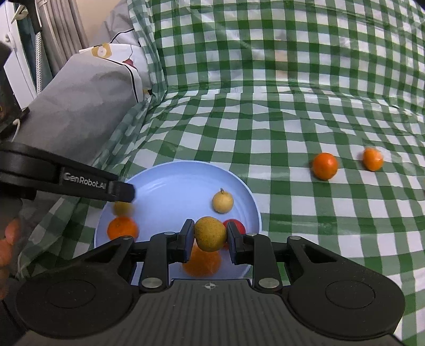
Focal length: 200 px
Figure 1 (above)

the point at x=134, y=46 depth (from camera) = 0.440 metres
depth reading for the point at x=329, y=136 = 0.305 metres
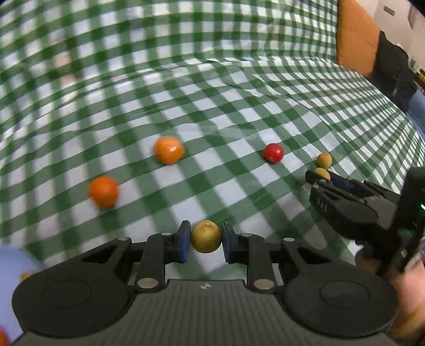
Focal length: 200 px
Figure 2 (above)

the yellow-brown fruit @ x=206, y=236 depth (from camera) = 0.125 metres
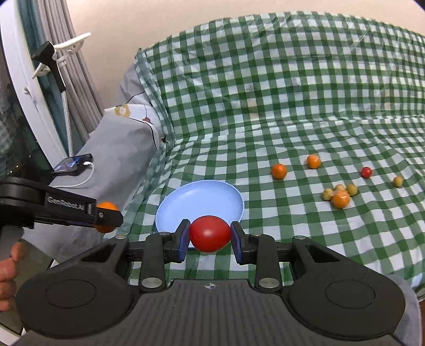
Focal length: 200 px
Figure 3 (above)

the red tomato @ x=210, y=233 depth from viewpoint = 0.123 metres
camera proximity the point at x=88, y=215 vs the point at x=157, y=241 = the point at x=157, y=241
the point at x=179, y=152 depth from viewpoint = 0.677 metres
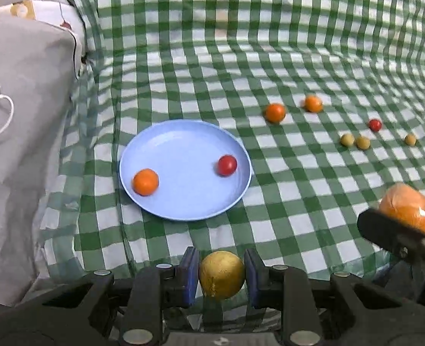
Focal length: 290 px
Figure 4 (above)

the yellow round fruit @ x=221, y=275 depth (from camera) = 0.122 metres
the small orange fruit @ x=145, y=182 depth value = 0.386 metres
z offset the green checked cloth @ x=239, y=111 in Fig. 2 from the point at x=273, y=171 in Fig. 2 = 0.063 metres
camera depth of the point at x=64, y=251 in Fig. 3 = 0.300 metres
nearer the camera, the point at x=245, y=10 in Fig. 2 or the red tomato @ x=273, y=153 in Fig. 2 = the red tomato @ x=273, y=153 in Fig. 2
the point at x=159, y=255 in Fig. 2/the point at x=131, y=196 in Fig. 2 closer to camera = the point at x=159, y=255 in Fig. 2
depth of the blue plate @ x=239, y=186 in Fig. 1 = 0.237 metres
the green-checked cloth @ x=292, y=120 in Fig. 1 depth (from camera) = 0.348 metres
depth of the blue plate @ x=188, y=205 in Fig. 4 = 0.394 metres
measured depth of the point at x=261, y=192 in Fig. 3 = 0.454 metres
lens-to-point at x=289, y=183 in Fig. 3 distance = 0.452 metres
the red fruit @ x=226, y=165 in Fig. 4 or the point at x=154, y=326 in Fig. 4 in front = the point at x=154, y=326 in Fig. 4
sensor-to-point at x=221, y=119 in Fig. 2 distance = 0.319 metres
